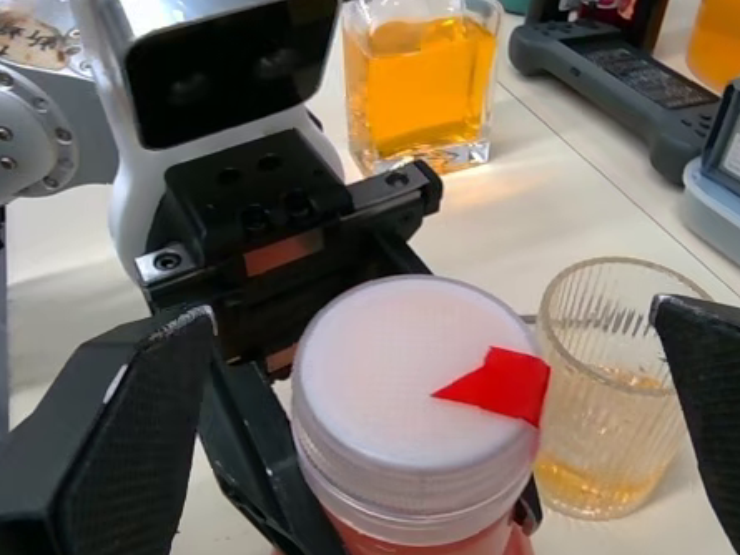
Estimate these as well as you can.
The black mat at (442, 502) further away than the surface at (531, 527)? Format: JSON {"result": null}
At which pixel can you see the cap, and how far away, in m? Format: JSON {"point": [418, 391], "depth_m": 0.092}
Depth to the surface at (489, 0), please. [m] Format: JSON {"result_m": 0.394}
